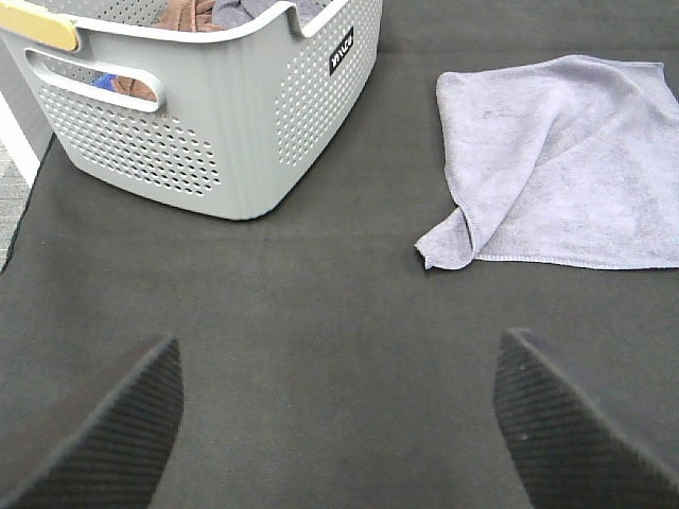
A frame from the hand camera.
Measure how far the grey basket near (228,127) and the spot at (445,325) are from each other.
229 millimeters
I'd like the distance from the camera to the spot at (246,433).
362 millimeters
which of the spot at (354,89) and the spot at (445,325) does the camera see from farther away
the spot at (354,89)
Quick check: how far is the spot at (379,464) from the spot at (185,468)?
128 millimeters
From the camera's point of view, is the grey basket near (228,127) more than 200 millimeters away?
yep
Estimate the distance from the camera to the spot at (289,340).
408 millimeters
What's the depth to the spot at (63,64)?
417 millimeters
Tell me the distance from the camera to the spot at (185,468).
346 millimeters
